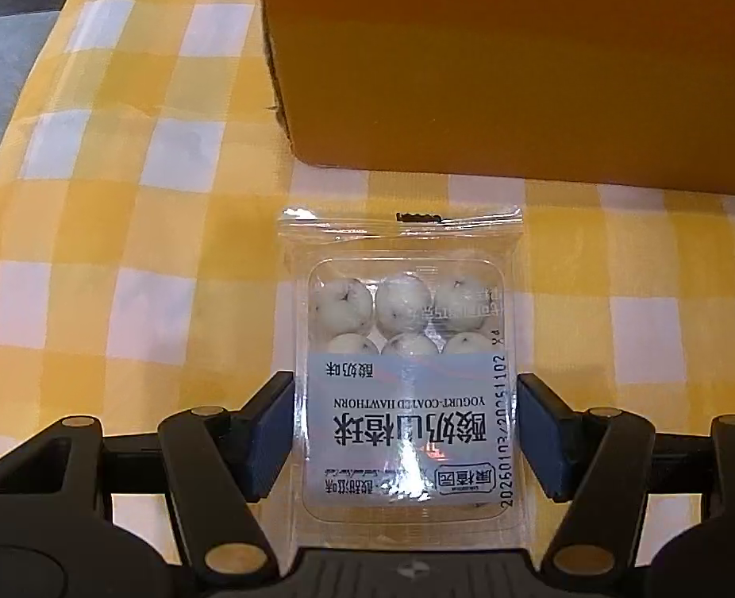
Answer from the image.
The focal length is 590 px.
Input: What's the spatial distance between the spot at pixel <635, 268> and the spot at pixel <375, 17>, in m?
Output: Approximately 0.13 m.
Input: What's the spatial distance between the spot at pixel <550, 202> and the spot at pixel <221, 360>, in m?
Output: Approximately 0.13 m.
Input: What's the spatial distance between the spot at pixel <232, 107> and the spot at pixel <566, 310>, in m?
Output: Approximately 0.14 m.
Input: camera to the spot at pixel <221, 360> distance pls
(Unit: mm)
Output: Approximately 186 mm.
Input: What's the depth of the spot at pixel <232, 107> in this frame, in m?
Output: Approximately 0.21 m.
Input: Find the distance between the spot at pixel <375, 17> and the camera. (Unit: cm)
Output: Approximately 13 cm.
